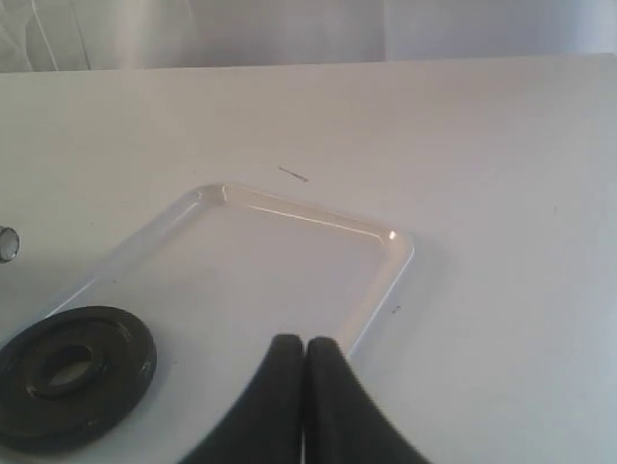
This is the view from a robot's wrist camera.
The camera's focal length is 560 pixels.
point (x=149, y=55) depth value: 72.6 cm
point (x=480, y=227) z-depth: 40.4 cm
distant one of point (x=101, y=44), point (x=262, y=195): Point (x=101, y=44)
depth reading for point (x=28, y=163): 55.0 cm
